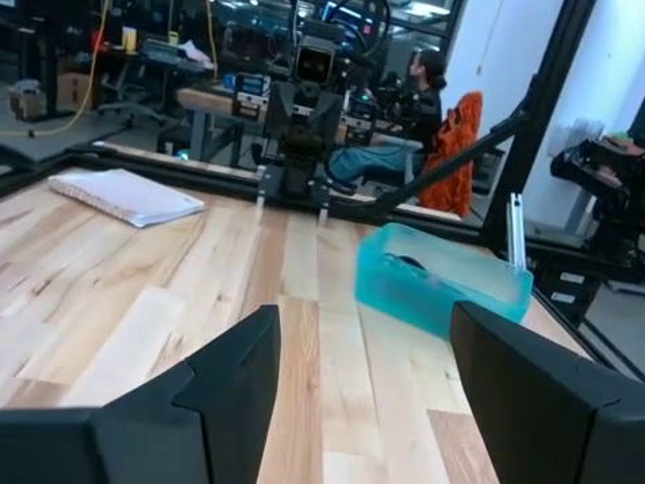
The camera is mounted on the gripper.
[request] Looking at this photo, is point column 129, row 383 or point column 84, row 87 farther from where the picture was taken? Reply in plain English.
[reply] Point column 84, row 87 is further away.
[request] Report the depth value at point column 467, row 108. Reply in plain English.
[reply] Its depth is about 2.34 m.
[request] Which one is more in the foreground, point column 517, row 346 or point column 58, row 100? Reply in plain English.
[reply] Point column 517, row 346 is closest.
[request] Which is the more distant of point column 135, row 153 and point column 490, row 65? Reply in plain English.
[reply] The more distant is point column 490, row 65.
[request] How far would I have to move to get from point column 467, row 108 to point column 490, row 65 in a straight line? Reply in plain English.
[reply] They're about 2.10 m apart.
